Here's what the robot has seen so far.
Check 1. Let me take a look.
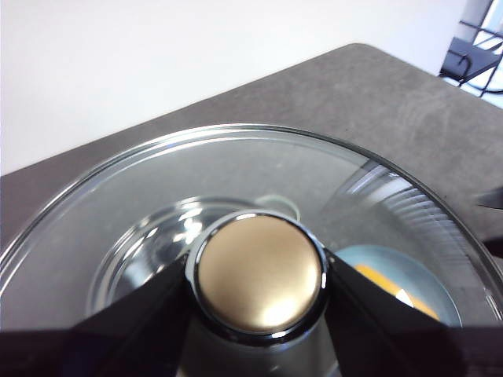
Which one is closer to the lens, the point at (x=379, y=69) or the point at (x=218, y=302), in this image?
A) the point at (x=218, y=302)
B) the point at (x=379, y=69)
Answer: A
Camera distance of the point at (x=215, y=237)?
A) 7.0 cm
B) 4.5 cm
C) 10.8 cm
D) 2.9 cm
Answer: C
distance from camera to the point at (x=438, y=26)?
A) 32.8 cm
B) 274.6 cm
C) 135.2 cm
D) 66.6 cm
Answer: C
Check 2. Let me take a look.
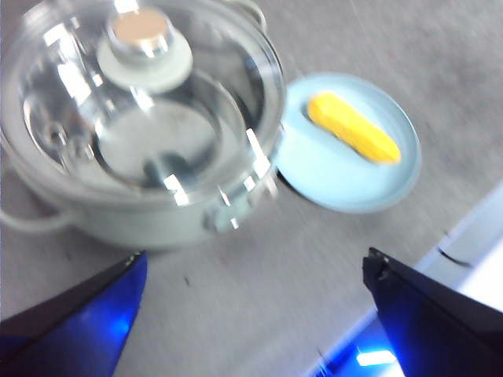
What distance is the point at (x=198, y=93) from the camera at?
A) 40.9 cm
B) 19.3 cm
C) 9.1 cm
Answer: A
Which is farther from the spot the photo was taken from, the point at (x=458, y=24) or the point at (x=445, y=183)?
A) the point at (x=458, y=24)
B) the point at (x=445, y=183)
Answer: A
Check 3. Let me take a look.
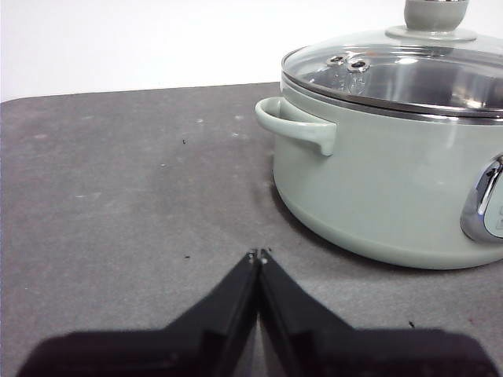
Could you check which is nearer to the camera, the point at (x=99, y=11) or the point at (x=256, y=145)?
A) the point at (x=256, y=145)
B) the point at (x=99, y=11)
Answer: A
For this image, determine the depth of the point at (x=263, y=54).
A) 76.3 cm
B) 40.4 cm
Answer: A
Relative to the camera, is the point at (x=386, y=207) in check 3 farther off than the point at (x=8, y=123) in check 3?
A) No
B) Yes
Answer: A
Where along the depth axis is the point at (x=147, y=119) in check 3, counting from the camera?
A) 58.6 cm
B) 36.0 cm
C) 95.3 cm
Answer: A
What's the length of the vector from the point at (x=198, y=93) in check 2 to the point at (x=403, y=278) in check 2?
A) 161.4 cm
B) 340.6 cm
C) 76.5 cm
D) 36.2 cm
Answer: D
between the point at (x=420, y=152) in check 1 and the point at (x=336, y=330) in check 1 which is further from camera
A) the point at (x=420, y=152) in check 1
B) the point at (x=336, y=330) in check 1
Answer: A
